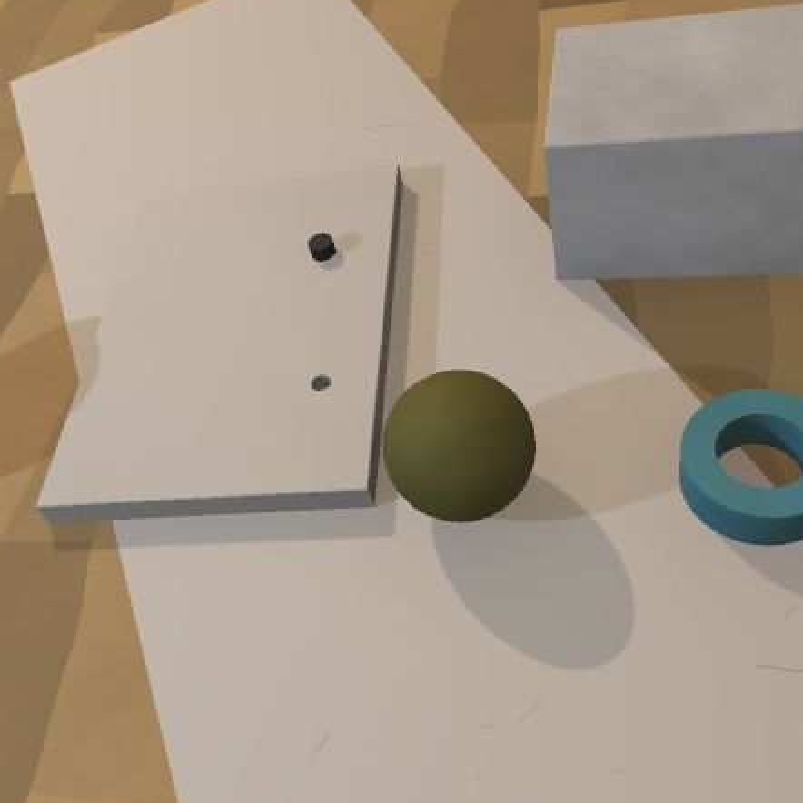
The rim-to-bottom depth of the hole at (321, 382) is 0.8 cm.
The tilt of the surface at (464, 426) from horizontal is 25°.
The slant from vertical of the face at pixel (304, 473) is 90°.
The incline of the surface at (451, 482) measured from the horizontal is 63°.
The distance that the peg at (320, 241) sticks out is 0.7 cm.
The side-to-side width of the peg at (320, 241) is 1.2 cm.
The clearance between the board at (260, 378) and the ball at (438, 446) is 1.2 cm.
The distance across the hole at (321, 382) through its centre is 0.9 cm.
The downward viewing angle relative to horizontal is 50°.
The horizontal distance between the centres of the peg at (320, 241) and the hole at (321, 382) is 8.3 cm.
